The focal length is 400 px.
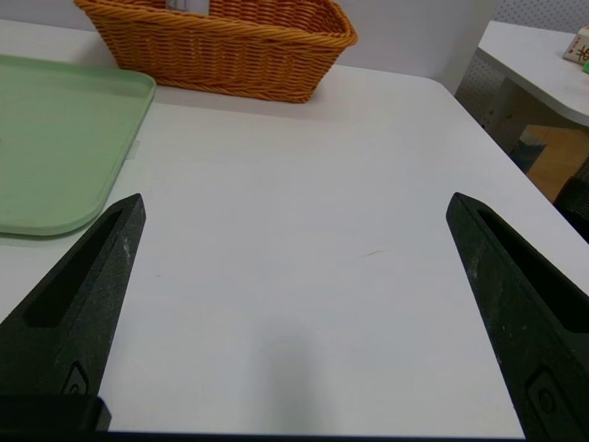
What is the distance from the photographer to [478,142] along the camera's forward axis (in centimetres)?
48.1

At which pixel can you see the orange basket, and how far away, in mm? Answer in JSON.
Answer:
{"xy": [227, 48], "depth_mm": 410}

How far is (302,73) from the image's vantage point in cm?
44.0

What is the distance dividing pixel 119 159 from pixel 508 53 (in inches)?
32.43

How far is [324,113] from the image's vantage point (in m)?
0.468

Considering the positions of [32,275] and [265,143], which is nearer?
[32,275]

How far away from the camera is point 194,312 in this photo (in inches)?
9.00

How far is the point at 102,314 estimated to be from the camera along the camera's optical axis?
8.4 cm

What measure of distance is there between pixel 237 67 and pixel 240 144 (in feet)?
0.353

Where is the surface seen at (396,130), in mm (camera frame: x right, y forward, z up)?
(115, 466, 103)

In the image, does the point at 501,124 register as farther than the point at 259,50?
Yes

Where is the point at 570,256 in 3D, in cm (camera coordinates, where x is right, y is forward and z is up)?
(22.2, 34.0, -2.9)

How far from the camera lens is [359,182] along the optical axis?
369mm

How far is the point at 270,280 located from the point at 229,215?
0.227 ft

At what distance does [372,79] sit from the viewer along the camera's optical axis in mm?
585

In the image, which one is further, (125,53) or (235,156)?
(125,53)

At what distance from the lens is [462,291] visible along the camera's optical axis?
28.6 cm

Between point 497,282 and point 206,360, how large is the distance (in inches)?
6.22
